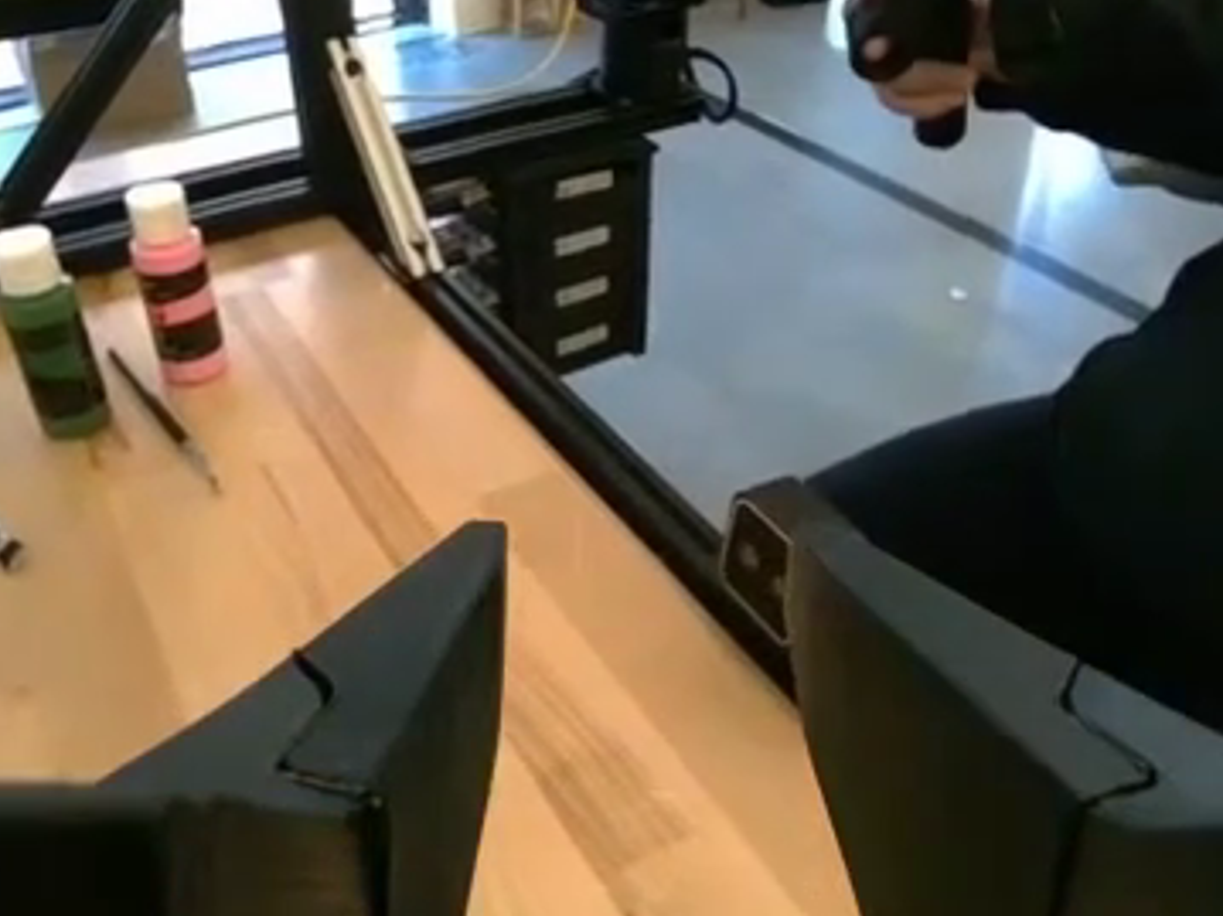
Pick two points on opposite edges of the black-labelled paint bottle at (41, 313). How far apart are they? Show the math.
Physical size ~ 10.1 cm
Edge pixels: (14, 230), (82, 433)
Size in the image = sqrt((82 - 14)**2 + (433 - 230)**2) = 214 px
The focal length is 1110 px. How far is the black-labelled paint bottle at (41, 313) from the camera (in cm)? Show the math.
Distance from the camera = focal length * physical size / size in the image = 1110 * 10.1 / 214 = 52.4 cm
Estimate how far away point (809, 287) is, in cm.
239.8
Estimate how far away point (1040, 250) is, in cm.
252.3
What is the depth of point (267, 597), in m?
0.44
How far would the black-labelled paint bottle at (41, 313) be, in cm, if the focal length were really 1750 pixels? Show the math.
Distance from the camera = focal length * physical size / size in the image = 1750 * 10.1 / 214 = 82.6 cm
